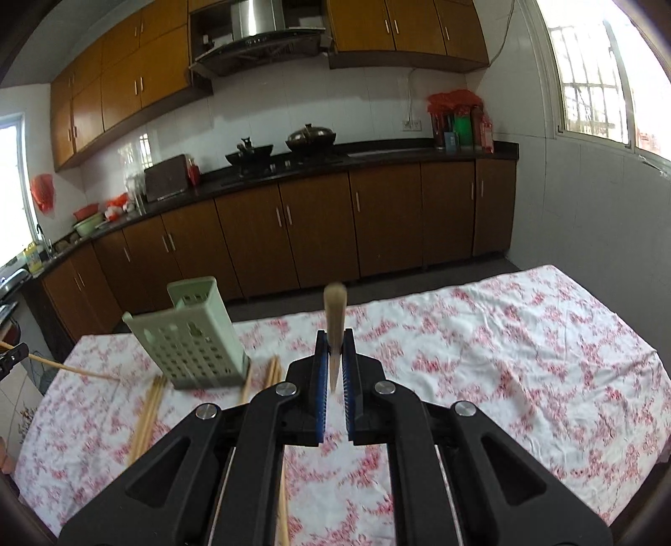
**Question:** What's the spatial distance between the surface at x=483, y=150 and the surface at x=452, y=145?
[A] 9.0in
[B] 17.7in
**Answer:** A

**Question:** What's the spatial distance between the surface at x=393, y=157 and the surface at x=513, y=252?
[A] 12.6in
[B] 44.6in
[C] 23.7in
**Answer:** B

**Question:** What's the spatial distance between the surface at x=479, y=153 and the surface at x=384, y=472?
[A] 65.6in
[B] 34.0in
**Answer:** A

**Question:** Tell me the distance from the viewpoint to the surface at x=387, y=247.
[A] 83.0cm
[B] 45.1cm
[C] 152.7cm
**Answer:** C

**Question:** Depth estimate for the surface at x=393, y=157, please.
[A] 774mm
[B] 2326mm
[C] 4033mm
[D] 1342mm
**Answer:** D

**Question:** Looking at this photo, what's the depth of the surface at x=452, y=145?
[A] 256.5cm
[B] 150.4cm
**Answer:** B

